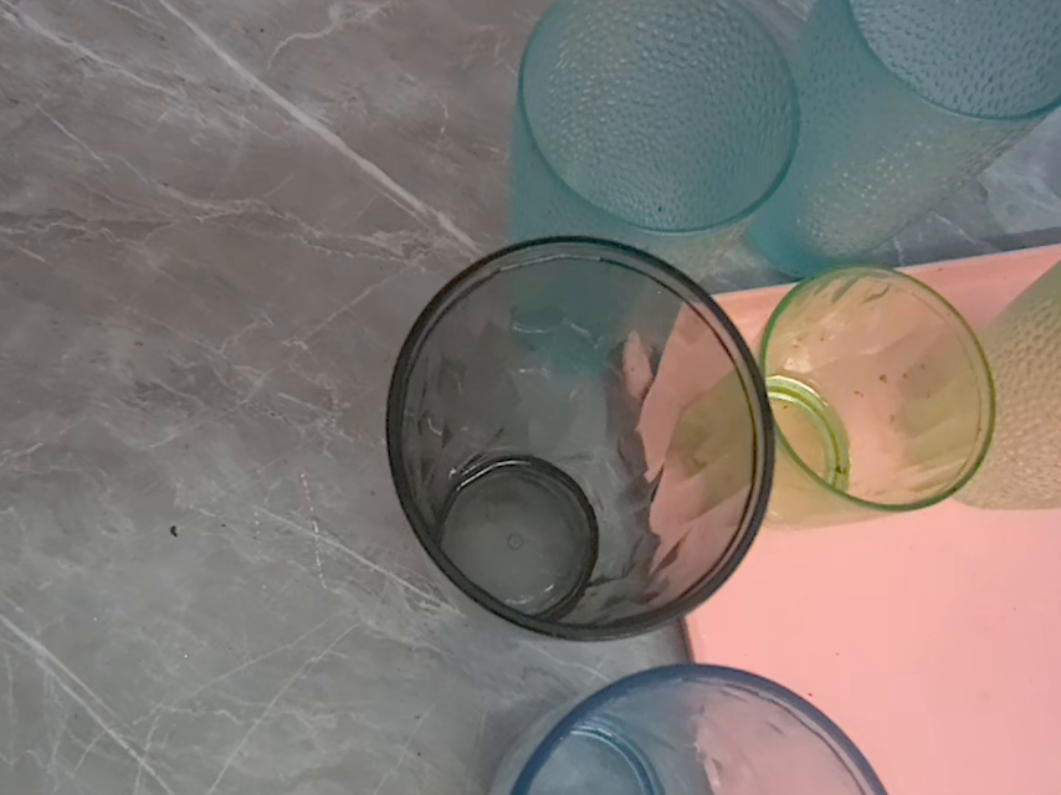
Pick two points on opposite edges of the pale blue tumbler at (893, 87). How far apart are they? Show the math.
Actual size ≈ 6.9 cm
Edge pixels: (800, 40), (1008, 146)
Size in pixels = √((1008 - 800)² + (146 - 40)²) = 233 px
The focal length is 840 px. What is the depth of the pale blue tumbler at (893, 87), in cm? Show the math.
Depth = focal length × actual size / size in pixels = 840 × 6.9 / 233 = 24.9 cm
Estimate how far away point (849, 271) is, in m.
0.264
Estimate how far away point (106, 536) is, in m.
0.295
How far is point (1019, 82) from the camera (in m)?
0.243
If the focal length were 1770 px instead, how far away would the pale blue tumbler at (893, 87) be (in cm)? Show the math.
Depth = focal length × actual size / size in pixels = 1770 × 6.9 / 233 = 52.4 cm
